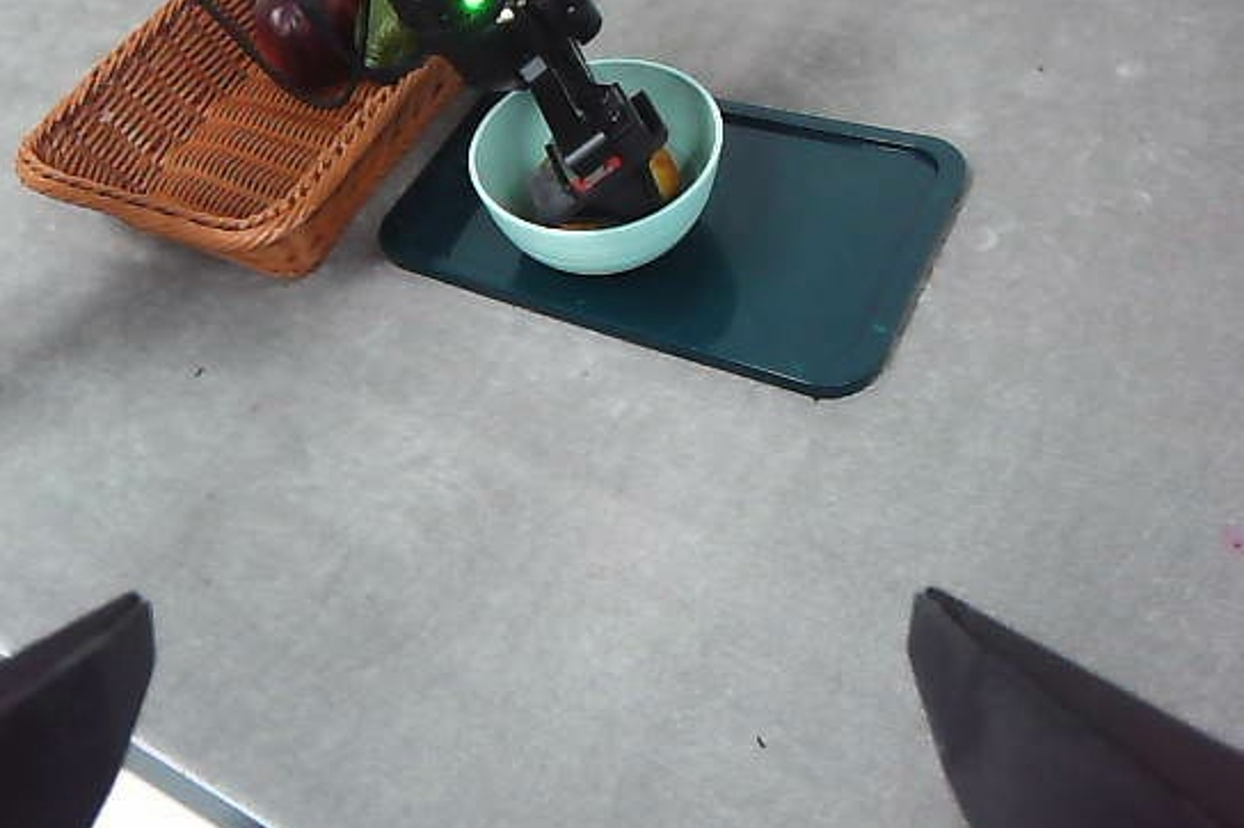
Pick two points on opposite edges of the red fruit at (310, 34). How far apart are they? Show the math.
Actual span ≈ 5.5 cm
Opposite edges: (254, 34), (353, 34)
Span in pixels = 353 - 254 = 99 px
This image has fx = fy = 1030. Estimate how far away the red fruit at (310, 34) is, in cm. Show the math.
Distance = focal length * actual span / span in pixels = 1030 * 5.5 / 99 = 57.2 cm
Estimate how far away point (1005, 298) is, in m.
0.456
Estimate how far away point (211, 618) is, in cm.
43.3
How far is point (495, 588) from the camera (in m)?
0.417
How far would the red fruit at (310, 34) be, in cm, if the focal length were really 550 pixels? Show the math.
Distance = focal length * actual span / span in pixels = 550 * 5.5 / 99 = 30.6 cm
